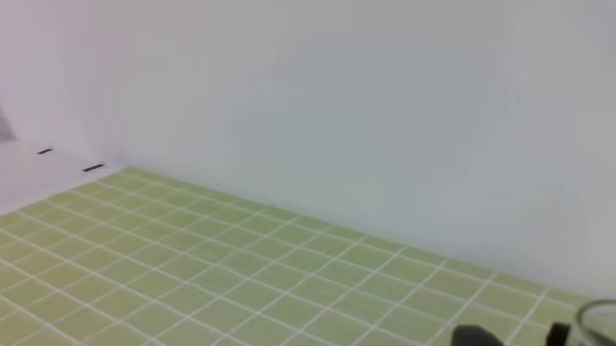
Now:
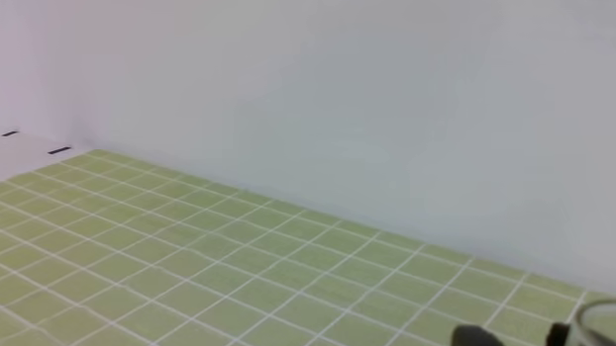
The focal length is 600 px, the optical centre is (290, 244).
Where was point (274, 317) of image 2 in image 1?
[303, 333]
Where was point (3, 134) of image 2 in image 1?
[39, 152]
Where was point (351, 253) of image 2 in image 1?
[375, 268]
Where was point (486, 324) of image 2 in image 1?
[508, 340]
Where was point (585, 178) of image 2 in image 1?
[602, 197]
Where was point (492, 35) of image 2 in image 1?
[509, 61]
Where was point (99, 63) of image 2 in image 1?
[131, 86]
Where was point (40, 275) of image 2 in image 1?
[82, 293]
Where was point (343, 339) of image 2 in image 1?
out of view
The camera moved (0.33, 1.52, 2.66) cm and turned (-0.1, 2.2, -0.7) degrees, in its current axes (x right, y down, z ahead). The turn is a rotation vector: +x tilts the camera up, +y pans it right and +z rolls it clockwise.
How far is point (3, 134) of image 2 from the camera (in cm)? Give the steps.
Match in image 1: (39, 152)
Lens distortion: small
Corrected for the turn = (39, 152) rotated by (0.1, -2.2, 0.7) degrees = (13, 146)
Parallax in y = 146 − 134 = 12 px
Pixels from centre = 146 − 244 = -98 px
Depth = (focal length × move down − pixels from centre × move ahead) ÷ parallax = (600 × 1.52 − (-98) × 2.66) ÷ 12 = (912 − (-260.68)) ÷ 12 = 1172.68 ÷ 12 = 97.7 cm
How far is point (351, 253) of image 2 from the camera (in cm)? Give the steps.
Match in image 1: (375, 268)
Lens distortion: small
Corrected for the turn = (375, 268) rotated by (0.1, -2.2, 0.7) degrees = (351, 268)
Parallax in y = 268 − 253 = 15 px
Pixels from centre = 268 − 244 = 24 px
Depth = (focal length × move down − pixels from centre × move ahead) ÷ parallax = (600 × 1.52 − 24 × 2.66) ÷ 15 = (912 − 63.84) ÷ 15 = 848.16 ÷ 15 = 56.5 cm
